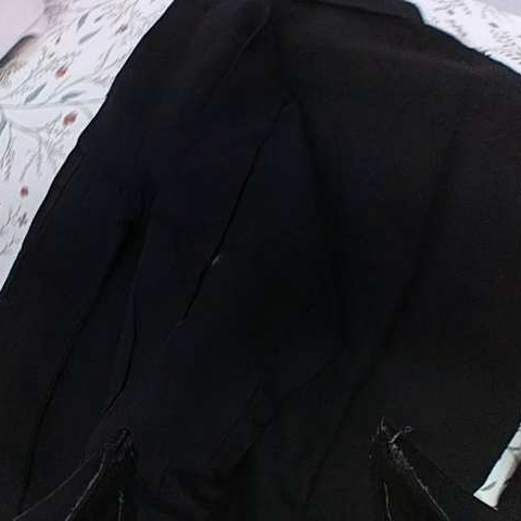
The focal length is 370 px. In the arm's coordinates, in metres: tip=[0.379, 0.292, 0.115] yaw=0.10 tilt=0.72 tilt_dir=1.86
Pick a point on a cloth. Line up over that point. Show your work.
Cloth: at (334, 233)
Spot straight below the gripper: (282, 402)
Offset right in the image ~ 0.033 m
Offset up in the image ~ 0.093 m
Image right, in the arm's axes = (cos(yaw), sin(yaw)) = (cos(0.10), sin(0.10)) = (0.995, 0.100)
Image up, in the arm's axes = (-sin(yaw), cos(yaw)) = (-0.100, 0.995)
Move = offset right * image right + offset up * image up = 0.033 * (0.995, 0.100) + 0.093 * (-0.100, 0.995) = (0.024, 0.096) m
New position = tip + move = (0.379, 0.292) + (0.024, 0.096) = (0.403, 0.388) m
Distance to move = sqrt(0.024**2 + 0.096**2) = 0.099 m
Lined up before moving (within 0.02 m)? 0.099 >= 0.02, so no
